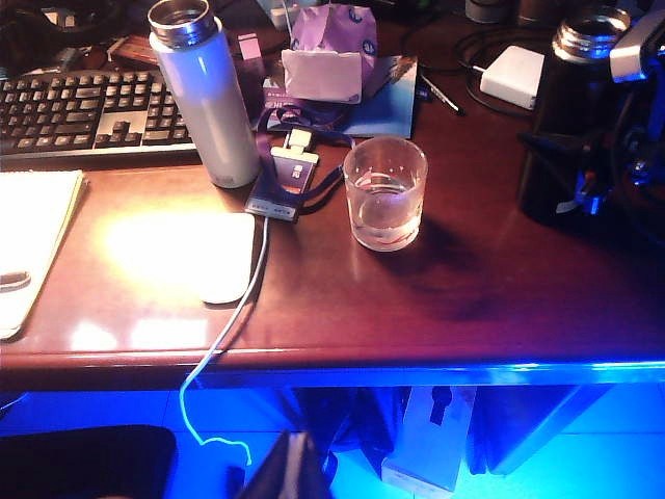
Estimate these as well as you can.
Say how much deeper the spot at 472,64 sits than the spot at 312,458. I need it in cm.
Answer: by 57.1 cm
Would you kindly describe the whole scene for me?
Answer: This is a cluttered desk with a keyboard, a notepad, two flasks, a drinking glass and a lanyard with a badge-like item on it. A bright light shines on the left side of the desk, while a strong blue glow fills the area below. Under the desk there is a pale box on the floor.
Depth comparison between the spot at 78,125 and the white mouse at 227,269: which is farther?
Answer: The spot at 78,125.
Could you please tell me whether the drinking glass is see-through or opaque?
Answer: The drinking glass is clear and see-through.
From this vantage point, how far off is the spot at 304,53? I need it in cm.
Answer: 55.9 cm from the camera.
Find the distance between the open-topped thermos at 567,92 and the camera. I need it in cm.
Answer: Close to 37.7 cm.
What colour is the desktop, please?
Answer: The desktop is a reddish brown.
